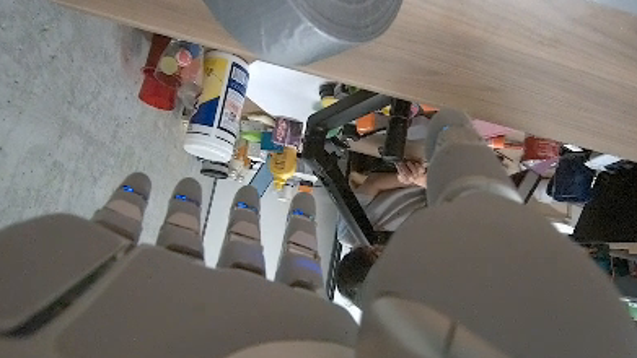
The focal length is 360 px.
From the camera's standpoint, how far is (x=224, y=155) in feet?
2.58

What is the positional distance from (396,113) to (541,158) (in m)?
0.36

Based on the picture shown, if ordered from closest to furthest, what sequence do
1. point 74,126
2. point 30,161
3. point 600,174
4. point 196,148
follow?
point 30,161
point 74,126
point 196,148
point 600,174

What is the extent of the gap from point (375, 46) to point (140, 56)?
61.5 cm

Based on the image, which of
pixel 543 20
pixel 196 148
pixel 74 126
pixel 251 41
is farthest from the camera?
pixel 196 148

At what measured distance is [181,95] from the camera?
2.610ft

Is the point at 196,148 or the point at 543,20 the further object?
the point at 196,148

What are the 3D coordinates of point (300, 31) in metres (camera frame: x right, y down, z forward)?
(-0.009, -0.067, 0.178)

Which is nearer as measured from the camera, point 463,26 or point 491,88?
point 463,26

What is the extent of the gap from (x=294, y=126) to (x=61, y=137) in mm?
634

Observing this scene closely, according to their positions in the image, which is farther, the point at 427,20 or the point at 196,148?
the point at 196,148

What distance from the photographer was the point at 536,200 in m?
1.15

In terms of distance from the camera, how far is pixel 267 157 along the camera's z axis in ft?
4.15

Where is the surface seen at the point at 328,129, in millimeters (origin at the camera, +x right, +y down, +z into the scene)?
(20, -97, 772)

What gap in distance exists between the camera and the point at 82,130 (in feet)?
2.10

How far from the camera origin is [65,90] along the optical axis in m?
0.57

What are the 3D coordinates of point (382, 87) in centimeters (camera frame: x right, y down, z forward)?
(9.0, -12.1, 51.8)

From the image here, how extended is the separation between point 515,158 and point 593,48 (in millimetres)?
737

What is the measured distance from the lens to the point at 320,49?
0.641ft

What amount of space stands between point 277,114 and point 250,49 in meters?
0.88

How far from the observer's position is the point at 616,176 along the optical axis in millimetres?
885

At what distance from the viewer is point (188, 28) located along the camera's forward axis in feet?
1.54

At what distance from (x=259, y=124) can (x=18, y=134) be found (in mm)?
695
